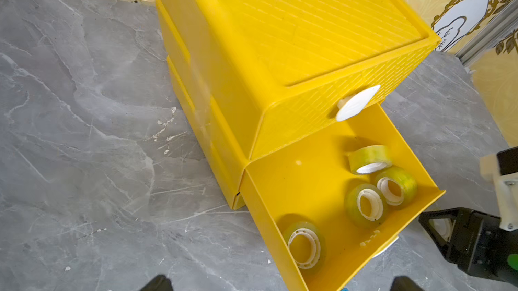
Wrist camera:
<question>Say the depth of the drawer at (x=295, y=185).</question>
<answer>10.8 inches</answer>
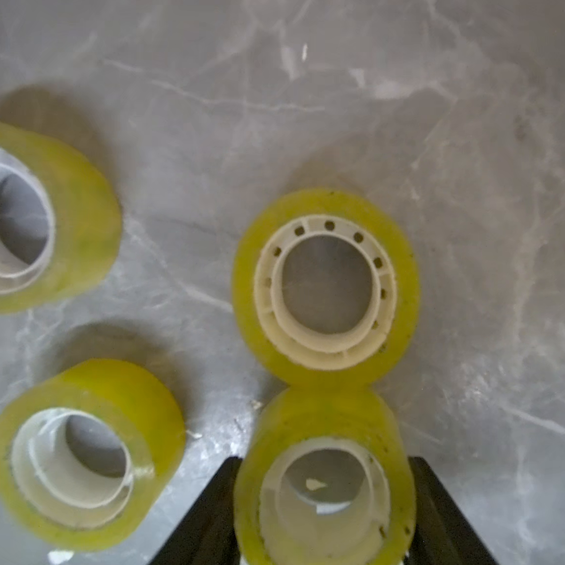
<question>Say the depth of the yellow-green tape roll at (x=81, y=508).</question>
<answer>3.9 inches</answer>
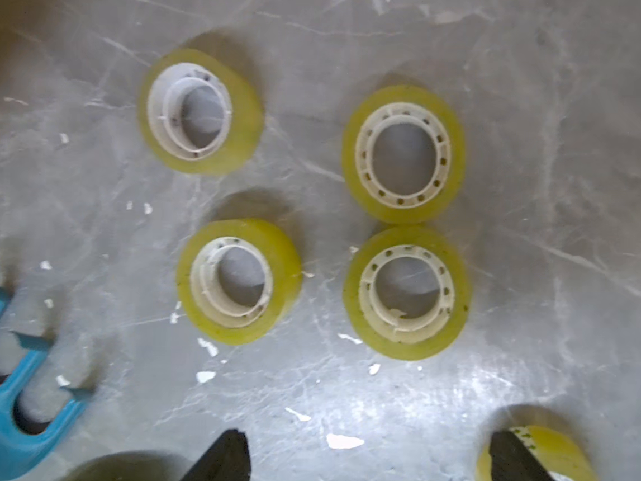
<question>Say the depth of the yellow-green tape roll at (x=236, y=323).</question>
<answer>6.2 inches</answer>
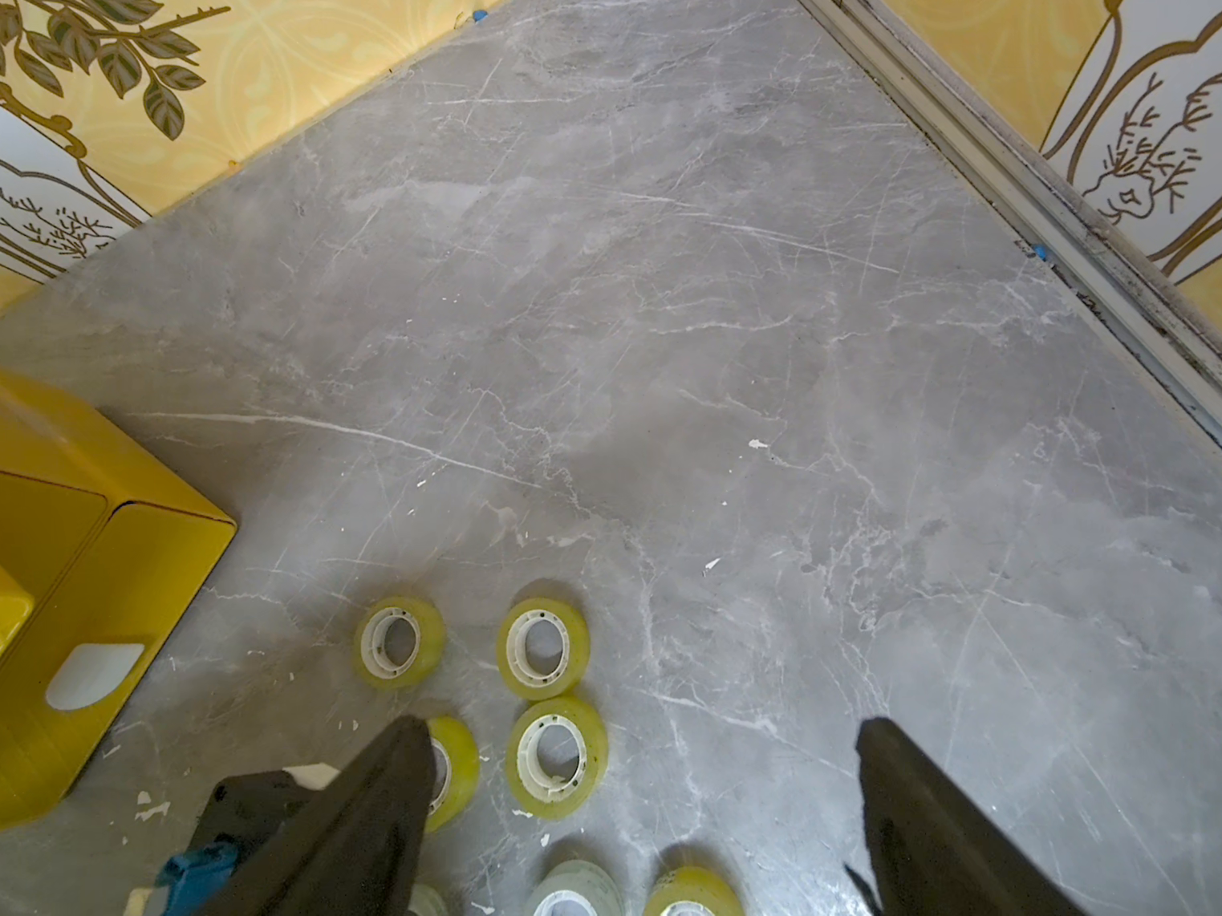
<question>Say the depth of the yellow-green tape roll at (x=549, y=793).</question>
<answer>10.4 inches</answer>
